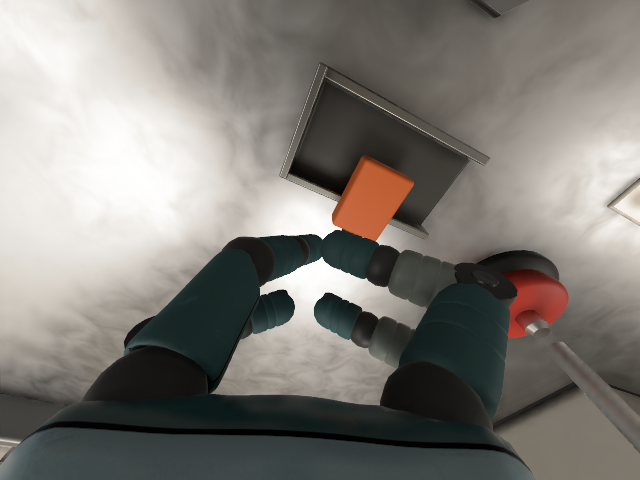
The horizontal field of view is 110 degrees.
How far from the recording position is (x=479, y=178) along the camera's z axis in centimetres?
26.8

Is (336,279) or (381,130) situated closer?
(381,130)

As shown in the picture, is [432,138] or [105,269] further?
[105,269]

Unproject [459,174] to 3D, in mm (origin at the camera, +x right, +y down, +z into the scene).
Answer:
(165, -77, 266)

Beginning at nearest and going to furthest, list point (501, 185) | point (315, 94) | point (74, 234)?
point (315, 94) → point (501, 185) → point (74, 234)

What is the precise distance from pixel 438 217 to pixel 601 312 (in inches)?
14.56

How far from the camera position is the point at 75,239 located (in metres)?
0.32

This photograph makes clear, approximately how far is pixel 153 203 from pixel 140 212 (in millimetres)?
25

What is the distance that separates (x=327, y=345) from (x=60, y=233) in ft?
1.47

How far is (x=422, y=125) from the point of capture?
0.21 metres

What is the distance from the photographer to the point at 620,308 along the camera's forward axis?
0.38 metres

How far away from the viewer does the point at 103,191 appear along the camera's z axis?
27.9cm

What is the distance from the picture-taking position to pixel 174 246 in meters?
0.32

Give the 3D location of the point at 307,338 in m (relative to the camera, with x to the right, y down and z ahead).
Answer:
(-0.024, 0.186, 0.424)

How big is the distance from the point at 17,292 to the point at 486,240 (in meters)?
0.73

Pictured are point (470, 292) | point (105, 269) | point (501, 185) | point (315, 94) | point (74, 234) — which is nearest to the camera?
point (470, 292)

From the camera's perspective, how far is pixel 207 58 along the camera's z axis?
0.695 feet

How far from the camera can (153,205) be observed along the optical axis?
0.29 meters

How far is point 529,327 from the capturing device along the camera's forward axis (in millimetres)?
293

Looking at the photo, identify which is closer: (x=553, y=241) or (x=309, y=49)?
(x=309, y=49)

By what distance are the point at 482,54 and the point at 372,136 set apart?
0.390ft

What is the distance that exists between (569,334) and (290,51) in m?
0.63

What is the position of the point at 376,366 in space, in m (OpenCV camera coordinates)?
(0.118, 0.265, 0.470)
